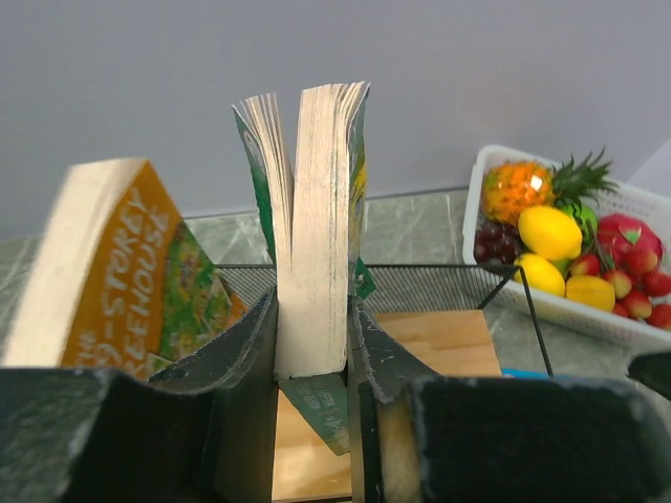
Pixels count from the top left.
### For this image, is the camera closer to the point at (614, 100) or not, when compared with the point at (263, 301)?
no

### Say whether the point at (500, 24) sits closer to the lens than the point at (555, 274) does.
yes

### Find the real distance, not the image one, between the point at (263, 301) and the point at (406, 162). Report lengths in metres. Digits only.
0.566

### Guess how far the point at (571, 304) is from the lens. Report lengths in metres. Digits only.
0.511

